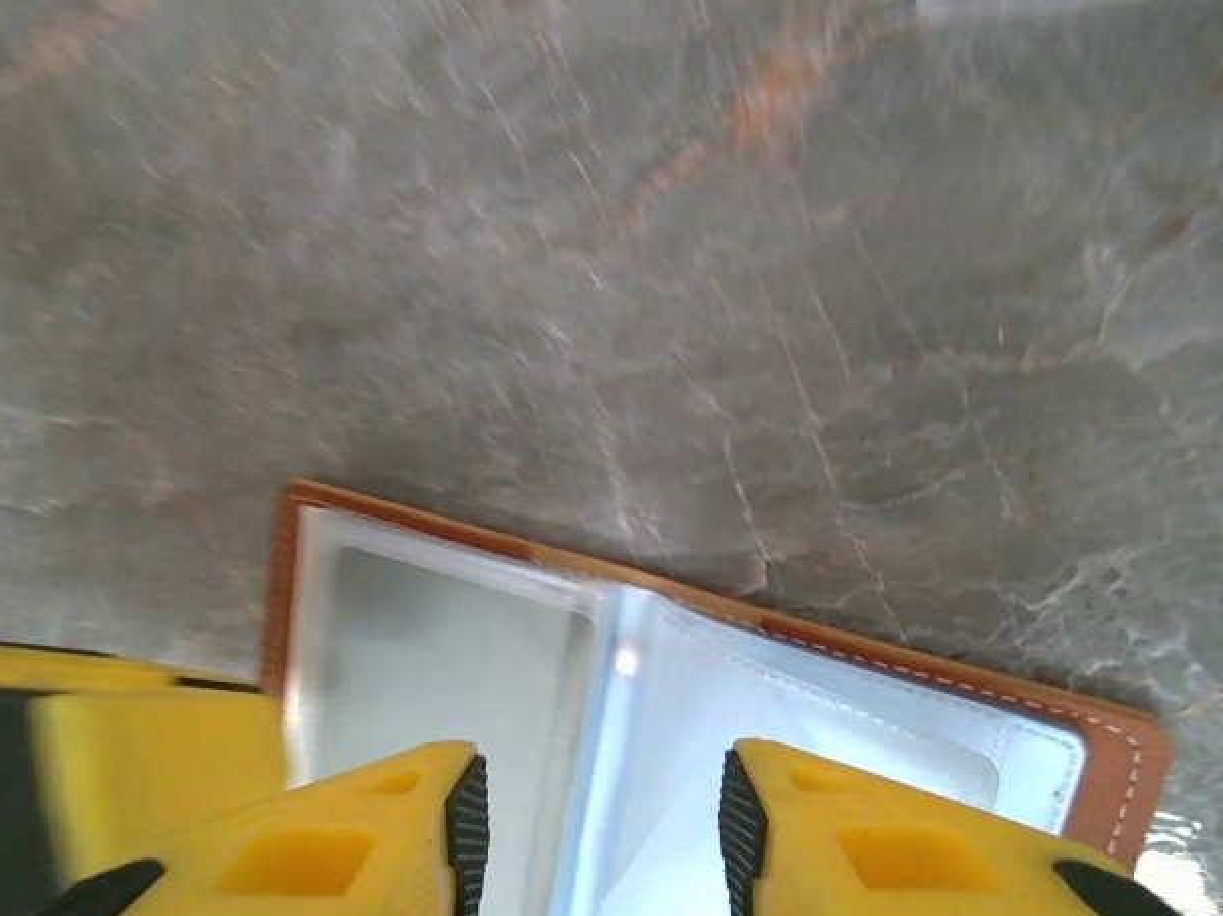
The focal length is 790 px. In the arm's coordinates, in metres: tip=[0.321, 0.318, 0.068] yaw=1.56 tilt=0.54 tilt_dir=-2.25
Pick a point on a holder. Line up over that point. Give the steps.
Holder: pixel (755, 668)
Where the gripper would land: (705, 666)
Gap right in the image ≈ 0.008 m
Gap up in the image ≈ 0.001 m
Image right, in the arm's axes = (cos(yaw), sin(yaw)) = (cos(1.56), sin(1.56)) = (0.011, 1.000)
Image up, in the arm's axes = (-sin(yaw), cos(yaw)) = (-1.000, 0.011)
Move = gap right × image right + gap up × image up = 0.008 × (0.011, 1.000) + 0.001 × (-1.000, 0.011) = (-0.001, 0.008) m
Target = tip + move = (0.321, 0.318) + (-0.001, 0.008) = (0.320, 0.326) m
Distance to move = √((-0.001)² + 0.008²) = 0.008 m
Already lined up (within 0.02 m)? 0.008 < 0.02, so yes
